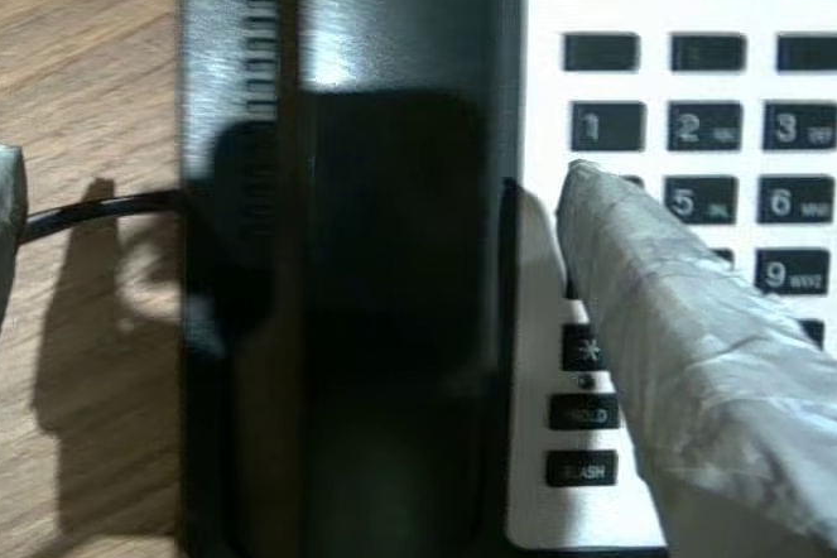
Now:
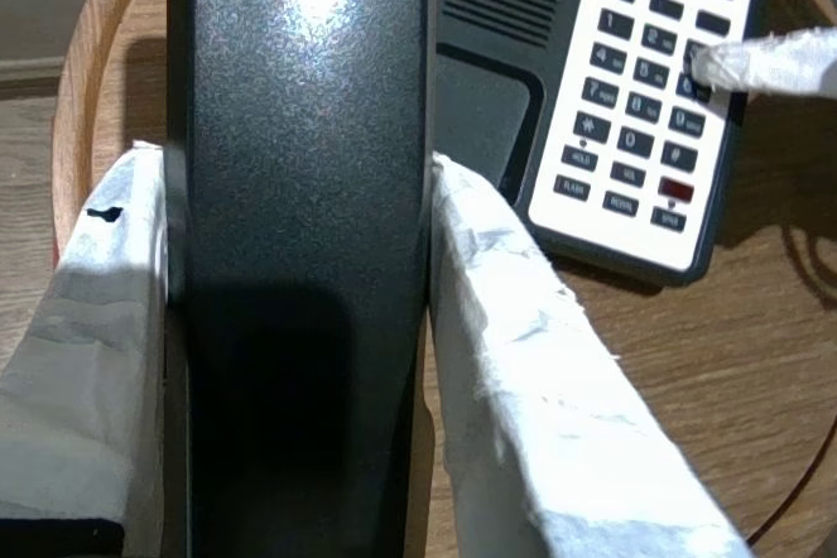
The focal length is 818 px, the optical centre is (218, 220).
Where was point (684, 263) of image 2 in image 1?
hidden
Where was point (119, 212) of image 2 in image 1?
on the gripper
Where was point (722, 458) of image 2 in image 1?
out of view
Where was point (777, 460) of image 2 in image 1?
out of view
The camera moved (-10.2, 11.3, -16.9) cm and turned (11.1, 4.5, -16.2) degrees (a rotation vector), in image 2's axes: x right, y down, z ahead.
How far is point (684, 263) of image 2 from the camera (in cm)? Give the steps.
Same point in image 1: hidden, so can't triangulate
Depth by eye: about 33.0 cm
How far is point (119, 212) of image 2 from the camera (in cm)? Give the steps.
Same point in image 1: it moves with the camera, so can't triangulate
Depth by eye: about 9.2 cm
